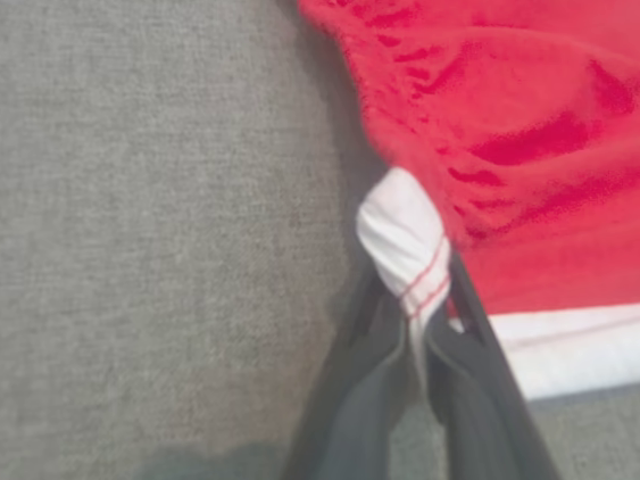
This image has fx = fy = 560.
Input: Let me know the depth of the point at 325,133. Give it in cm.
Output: 14.4 cm
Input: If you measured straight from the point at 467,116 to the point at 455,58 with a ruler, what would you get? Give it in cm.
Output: 1.8 cm
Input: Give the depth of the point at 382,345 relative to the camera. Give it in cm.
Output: 7.9 cm
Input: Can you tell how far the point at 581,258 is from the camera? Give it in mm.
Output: 132 mm
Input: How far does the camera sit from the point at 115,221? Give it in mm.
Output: 127 mm
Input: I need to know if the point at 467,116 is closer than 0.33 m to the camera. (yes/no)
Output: yes
